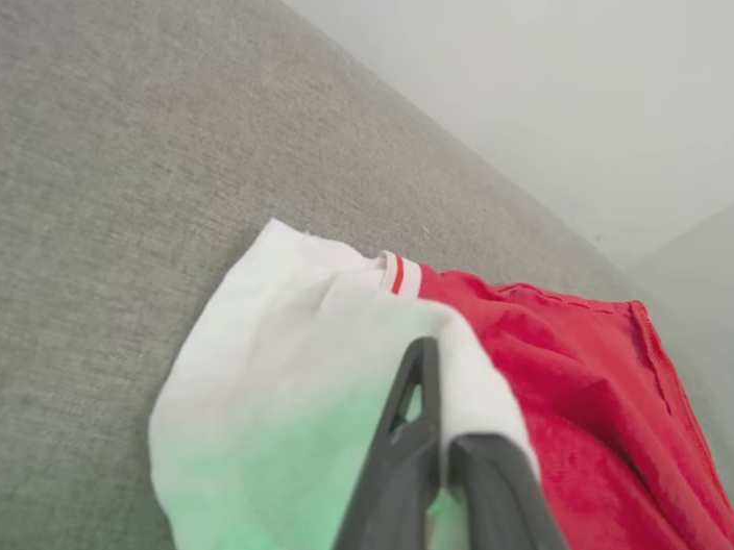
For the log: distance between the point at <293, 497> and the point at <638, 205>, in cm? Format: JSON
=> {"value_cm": 70.9}
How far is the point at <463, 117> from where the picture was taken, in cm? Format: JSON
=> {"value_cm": 58.1}
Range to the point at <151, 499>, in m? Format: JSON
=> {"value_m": 0.128}
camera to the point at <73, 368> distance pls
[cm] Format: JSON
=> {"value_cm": 13.3}
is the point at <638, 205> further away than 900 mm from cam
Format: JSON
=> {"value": false}
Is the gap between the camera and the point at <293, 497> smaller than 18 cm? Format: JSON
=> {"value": true}
